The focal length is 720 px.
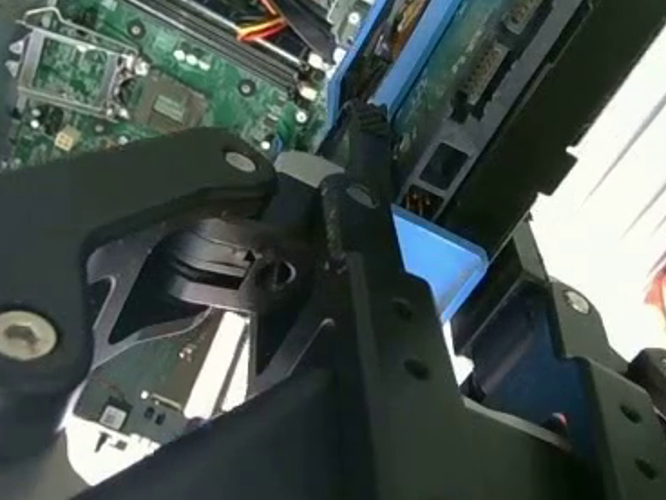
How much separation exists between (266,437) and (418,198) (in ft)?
0.219

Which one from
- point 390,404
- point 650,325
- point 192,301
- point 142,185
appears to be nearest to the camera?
point 390,404

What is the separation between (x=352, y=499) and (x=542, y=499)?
0.024 metres

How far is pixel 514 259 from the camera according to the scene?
0.131 metres

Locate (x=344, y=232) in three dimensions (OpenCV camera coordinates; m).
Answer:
(0.002, -0.003, 0.105)

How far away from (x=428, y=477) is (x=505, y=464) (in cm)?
1.8

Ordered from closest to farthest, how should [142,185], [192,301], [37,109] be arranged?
1. [142,185]
2. [192,301]
3. [37,109]

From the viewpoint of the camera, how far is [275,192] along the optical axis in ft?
0.380

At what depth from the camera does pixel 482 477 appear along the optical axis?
7.0 centimetres

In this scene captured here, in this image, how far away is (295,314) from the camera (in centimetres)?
11.1

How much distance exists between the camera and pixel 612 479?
77mm

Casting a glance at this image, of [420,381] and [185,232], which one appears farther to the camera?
[185,232]

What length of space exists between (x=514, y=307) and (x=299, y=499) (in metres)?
0.071

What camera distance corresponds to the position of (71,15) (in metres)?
0.442

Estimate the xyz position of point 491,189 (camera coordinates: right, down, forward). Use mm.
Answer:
(28, -11, 125)

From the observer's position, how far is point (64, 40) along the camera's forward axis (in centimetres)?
43.5

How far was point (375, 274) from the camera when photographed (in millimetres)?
94

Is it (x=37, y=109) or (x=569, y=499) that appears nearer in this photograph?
(x=569, y=499)

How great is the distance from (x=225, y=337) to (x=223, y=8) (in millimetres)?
236

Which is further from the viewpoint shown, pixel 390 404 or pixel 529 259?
pixel 529 259

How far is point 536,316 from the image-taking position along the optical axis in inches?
4.82

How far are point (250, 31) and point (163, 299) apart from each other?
285 millimetres

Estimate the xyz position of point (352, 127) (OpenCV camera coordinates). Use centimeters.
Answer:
(0.4, -2.5, 14.5)
